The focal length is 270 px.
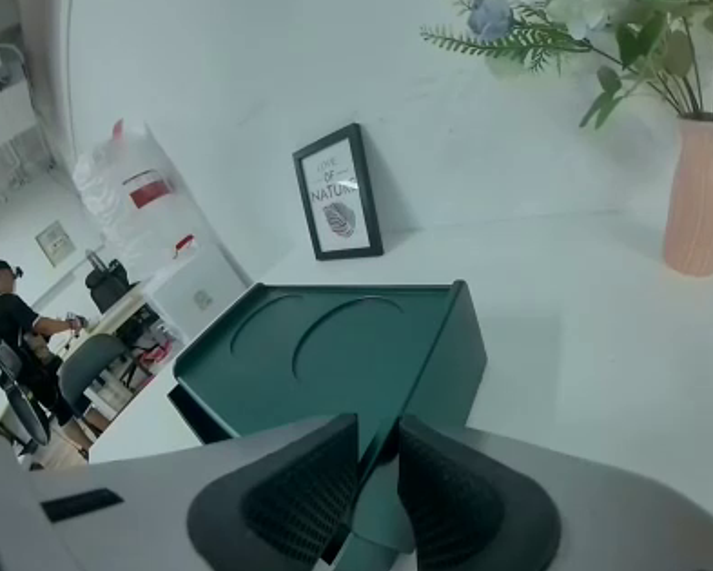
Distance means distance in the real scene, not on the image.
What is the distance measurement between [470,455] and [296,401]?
106 mm

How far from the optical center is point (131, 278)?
0.826 m

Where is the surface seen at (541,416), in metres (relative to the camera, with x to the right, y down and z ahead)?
(0.116, 0.084, 0.143)

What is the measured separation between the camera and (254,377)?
7.53 inches

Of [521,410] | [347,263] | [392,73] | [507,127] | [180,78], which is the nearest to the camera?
[521,410]

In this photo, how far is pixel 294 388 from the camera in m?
0.159

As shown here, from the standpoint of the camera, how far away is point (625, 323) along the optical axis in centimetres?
15.3

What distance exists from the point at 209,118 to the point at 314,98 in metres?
0.334

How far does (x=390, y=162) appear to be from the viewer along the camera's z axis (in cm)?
38.8

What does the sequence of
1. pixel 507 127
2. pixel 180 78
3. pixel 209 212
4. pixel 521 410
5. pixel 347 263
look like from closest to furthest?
pixel 521 410
pixel 507 127
pixel 347 263
pixel 180 78
pixel 209 212

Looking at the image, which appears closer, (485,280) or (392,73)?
(485,280)

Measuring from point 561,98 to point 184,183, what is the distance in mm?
1012

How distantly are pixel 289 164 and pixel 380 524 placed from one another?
1.794 feet

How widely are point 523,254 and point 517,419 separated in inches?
7.52

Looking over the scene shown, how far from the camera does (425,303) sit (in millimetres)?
173

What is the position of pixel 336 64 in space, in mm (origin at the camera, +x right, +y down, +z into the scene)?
(-34, -316, 329)

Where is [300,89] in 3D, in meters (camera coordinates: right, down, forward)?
(-0.095, -0.315, 0.384)

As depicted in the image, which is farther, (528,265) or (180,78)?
(180,78)

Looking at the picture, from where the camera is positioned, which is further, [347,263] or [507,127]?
[347,263]

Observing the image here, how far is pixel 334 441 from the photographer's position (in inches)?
3.48

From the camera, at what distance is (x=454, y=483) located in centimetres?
6.7

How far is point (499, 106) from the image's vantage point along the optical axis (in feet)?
0.847

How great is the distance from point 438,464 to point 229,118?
67.0cm
